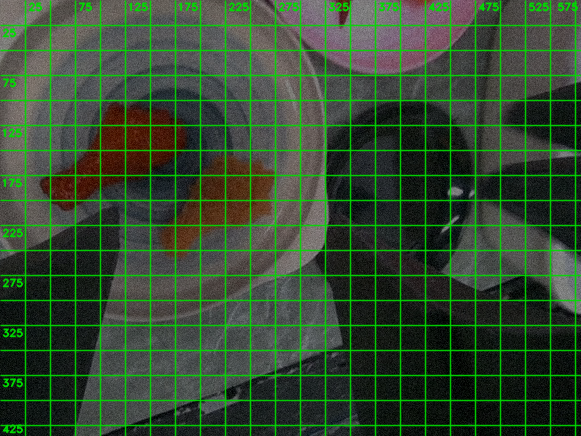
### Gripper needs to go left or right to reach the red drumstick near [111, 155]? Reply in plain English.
The answer is left.

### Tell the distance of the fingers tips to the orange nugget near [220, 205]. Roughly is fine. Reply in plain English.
Around 80 millimetres to the orange nugget near [220, 205].

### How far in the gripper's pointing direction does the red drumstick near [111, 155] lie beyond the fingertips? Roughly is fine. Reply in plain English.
Around 56 millimetres forward.

